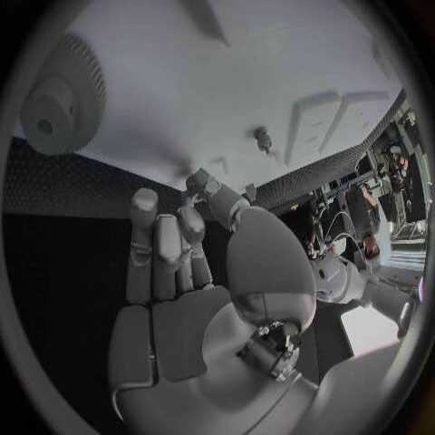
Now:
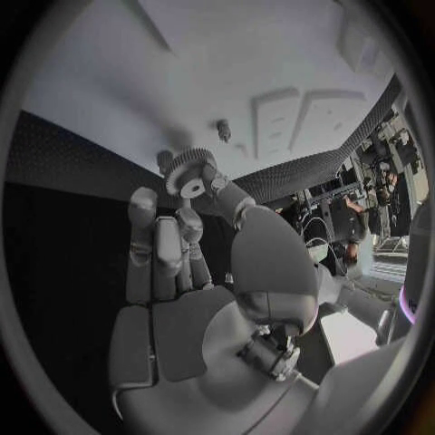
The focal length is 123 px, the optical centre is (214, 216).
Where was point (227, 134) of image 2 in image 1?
[268, 144]
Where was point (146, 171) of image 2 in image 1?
[168, 188]
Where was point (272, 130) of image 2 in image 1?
[308, 135]
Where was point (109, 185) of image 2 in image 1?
[126, 206]
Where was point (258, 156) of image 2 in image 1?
[290, 160]
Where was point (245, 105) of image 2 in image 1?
[287, 111]
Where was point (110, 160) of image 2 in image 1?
[126, 182]
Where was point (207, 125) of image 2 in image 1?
[244, 134]
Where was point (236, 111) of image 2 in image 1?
[277, 118]
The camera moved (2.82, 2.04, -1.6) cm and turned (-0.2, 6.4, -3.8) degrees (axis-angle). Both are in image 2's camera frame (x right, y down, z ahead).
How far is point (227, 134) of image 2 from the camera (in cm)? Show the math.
In image 1: (268, 144)
Lens distortion: too large to triangulate
Depth: about 11.9 cm
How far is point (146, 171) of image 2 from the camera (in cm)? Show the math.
In image 1: (168, 188)
Lens distortion: too large to triangulate
Depth: about 17.4 cm
